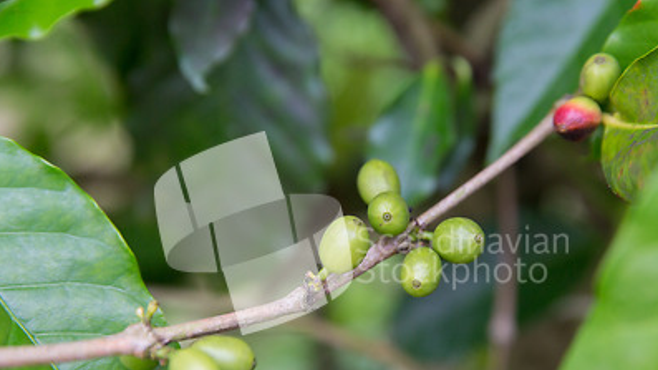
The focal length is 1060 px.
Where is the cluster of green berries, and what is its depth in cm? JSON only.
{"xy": [396, 223], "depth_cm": 28.7}
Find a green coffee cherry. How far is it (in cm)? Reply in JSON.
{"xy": [229, 357], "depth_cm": 27.1}
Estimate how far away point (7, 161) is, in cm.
29.9
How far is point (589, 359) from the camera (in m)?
0.234
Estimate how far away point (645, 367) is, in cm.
22.8
